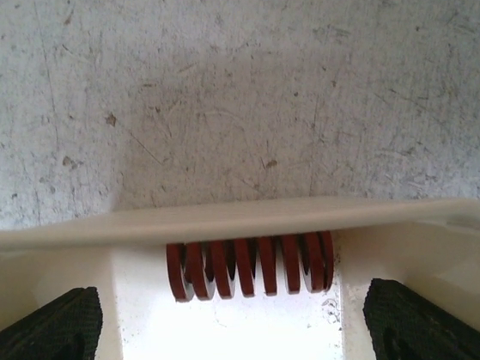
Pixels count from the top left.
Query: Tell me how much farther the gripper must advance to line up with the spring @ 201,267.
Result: 12 millimetres
